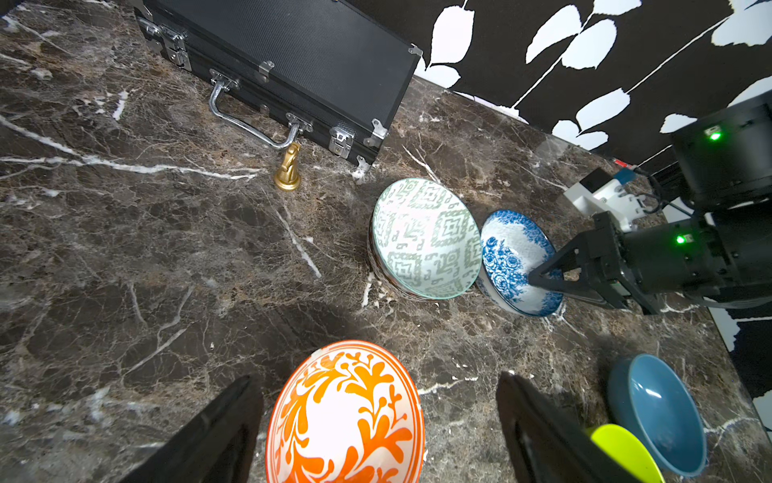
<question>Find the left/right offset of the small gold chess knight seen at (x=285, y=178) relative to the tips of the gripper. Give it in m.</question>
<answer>Probably 0.10 m left.</answer>
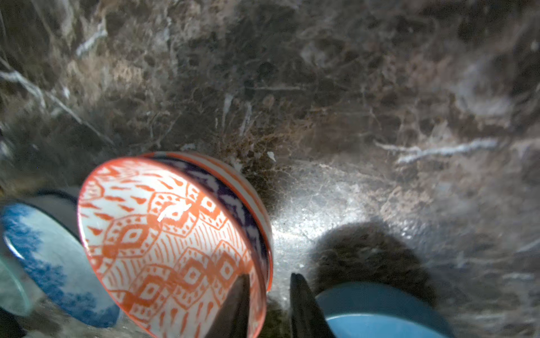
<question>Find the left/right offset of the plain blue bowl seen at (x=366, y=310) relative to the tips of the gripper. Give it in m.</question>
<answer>Probably 0.06 m right.</answer>
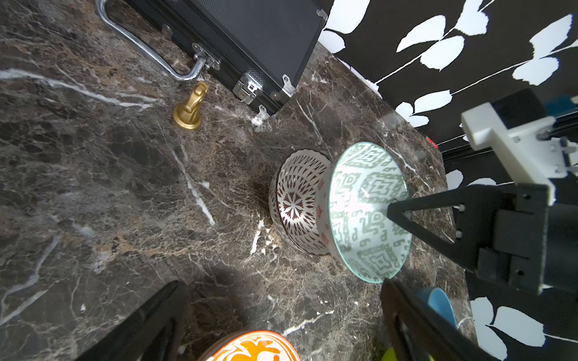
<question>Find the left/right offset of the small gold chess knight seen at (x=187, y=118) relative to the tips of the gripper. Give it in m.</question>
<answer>Probably 0.10 m left.</answer>
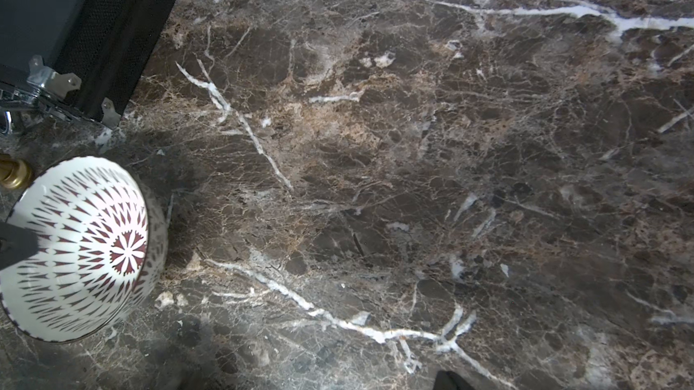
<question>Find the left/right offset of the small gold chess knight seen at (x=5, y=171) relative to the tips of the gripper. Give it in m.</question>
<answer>Probably 0.28 m left.</answer>
